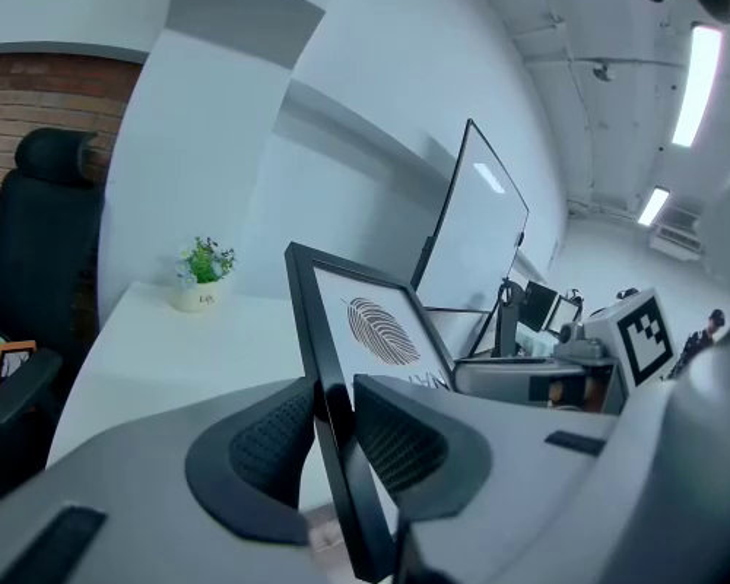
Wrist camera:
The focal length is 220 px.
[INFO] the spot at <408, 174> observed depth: 109.3 cm
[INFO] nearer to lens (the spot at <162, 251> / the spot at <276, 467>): The spot at <276, 467>
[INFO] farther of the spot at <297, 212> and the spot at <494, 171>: The spot at <494, 171>
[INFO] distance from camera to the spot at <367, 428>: 10.4 cm
